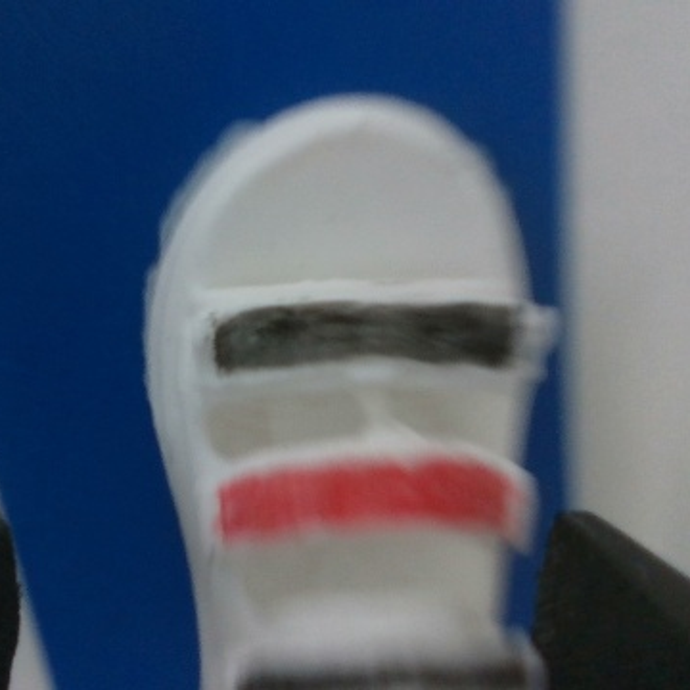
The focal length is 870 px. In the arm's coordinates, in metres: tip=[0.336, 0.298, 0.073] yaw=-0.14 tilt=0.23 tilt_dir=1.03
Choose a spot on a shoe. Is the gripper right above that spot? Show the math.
Shoe: pixel (357, 386)
Spot straight below the gripper: (262, 524)
Error right in the image: about 0.018 m
Error up in the image: about 0.020 m
Image right, in the arm's axes = (cos(yaw), sin(yaw)) = (cos(-0.14), sin(-0.14)) = (0.990, -0.140)
Image up, in the arm's axes = (-sin(yaw), cos(yaw)) = (0.140, 0.990)
Move = error right * image right + error up * image up = 0.018 * (0.990, -0.140) + 0.020 * (0.140, 0.990) = (0.021, 0.017) m
Target = tip + move = (0.336, 0.298) + (0.021, 0.017) = (0.357, 0.315) m
Distance to move = sqrt(0.021^2 + 0.017^2) = 0.027 m
Lined up (within 0.02 m)? 0.027 >= 0.02, so no
